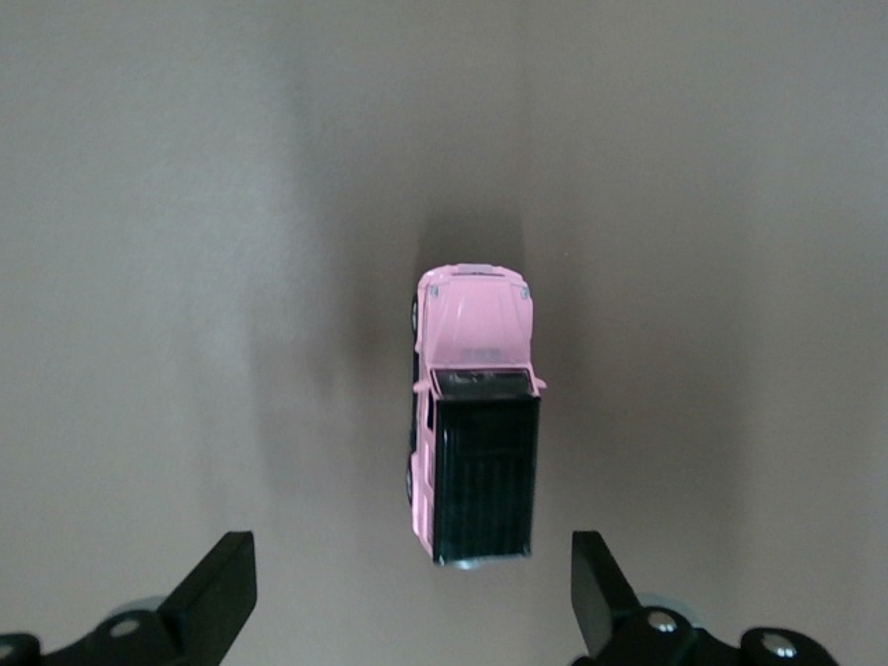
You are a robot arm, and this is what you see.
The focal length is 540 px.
Move the jaws to point at the pink jeep toy near column 472, row 425: how far each way? Tell me briefly.

Shift it 0.020 m right and 0.025 m up.

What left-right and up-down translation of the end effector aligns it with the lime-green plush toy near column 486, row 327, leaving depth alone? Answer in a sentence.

I can't tell, because I don't see any lime-green plush toy.

